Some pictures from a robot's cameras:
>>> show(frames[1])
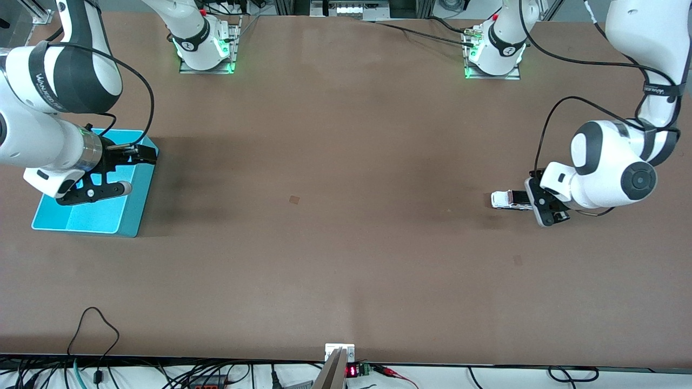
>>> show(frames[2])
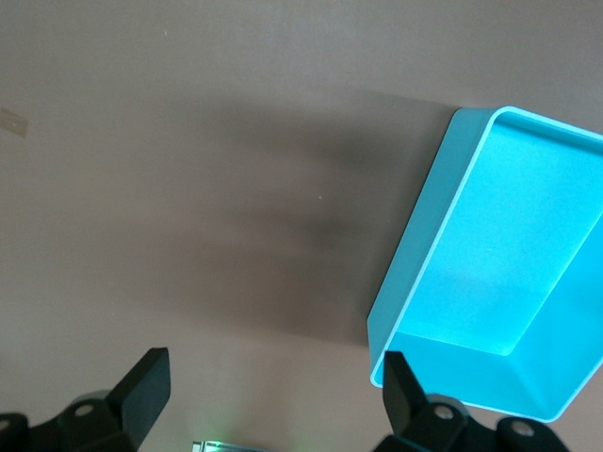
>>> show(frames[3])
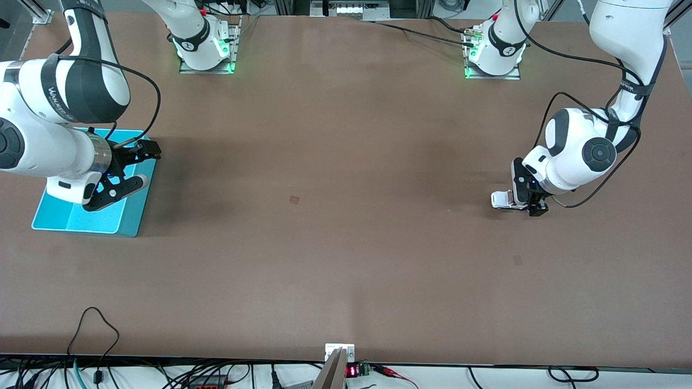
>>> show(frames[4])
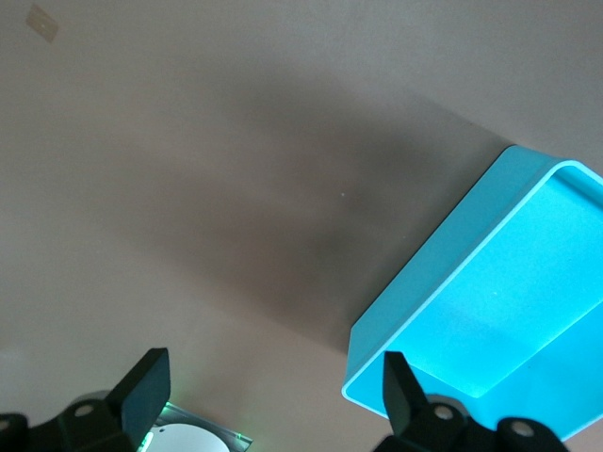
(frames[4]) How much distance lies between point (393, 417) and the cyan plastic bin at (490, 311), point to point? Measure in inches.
15.1 inches
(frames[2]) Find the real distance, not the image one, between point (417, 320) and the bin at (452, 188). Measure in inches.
9.1 inches
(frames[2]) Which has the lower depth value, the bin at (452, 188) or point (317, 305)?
The bin at (452, 188)
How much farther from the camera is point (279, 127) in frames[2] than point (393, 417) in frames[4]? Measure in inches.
10.8 inches
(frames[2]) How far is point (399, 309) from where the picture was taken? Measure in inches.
15.1 inches
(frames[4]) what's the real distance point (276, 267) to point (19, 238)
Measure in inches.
13.9 inches
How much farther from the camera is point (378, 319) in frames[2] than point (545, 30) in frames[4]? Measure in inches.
4.9 inches
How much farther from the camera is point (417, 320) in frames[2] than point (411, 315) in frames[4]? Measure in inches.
5.8 inches
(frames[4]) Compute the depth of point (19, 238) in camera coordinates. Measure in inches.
19.3 inches
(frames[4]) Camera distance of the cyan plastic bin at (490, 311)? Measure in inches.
17.9 inches
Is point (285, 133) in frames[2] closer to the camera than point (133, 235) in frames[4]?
Yep
